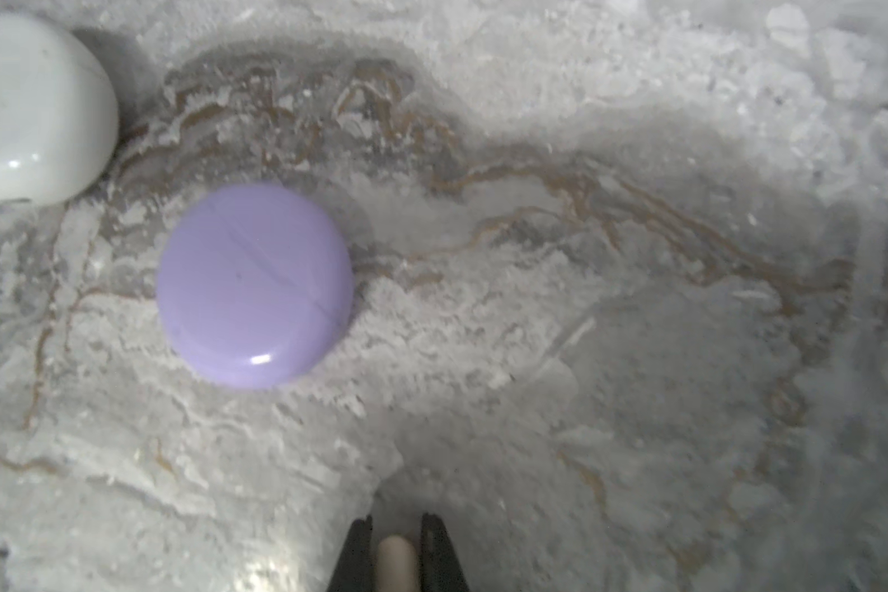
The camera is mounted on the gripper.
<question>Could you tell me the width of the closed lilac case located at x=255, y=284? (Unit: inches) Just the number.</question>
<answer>1.9</answer>
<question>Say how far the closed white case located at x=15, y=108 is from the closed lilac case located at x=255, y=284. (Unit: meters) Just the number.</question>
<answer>0.079</answer>
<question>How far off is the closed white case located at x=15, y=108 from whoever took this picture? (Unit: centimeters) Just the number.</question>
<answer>9.7</answer>
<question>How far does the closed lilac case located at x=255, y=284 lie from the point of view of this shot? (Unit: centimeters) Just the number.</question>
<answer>9.0</answer>
